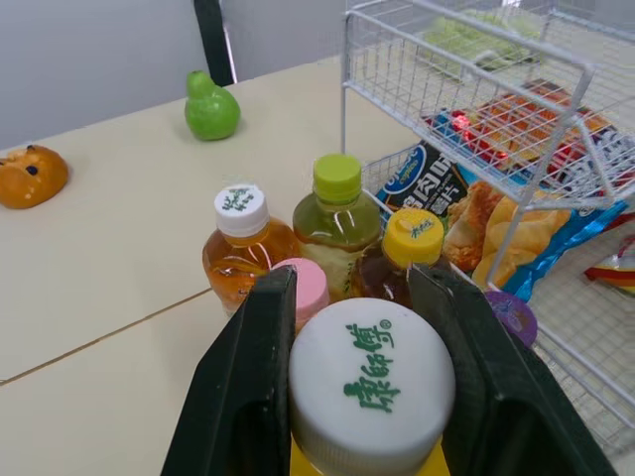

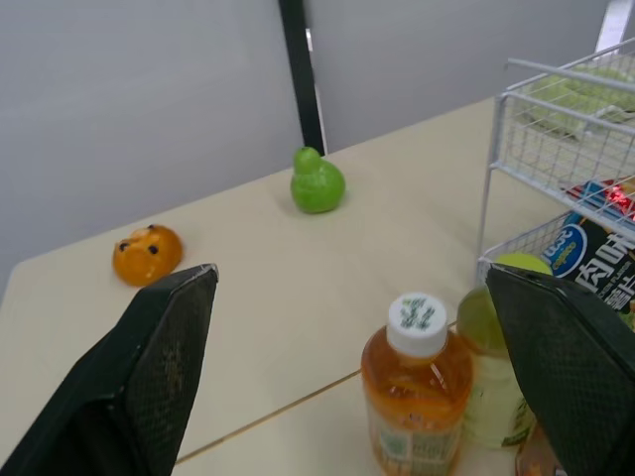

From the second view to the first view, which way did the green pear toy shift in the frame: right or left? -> Left
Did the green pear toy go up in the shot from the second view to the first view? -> Yes
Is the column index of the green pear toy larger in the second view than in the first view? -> Yes
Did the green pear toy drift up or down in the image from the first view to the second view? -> Down
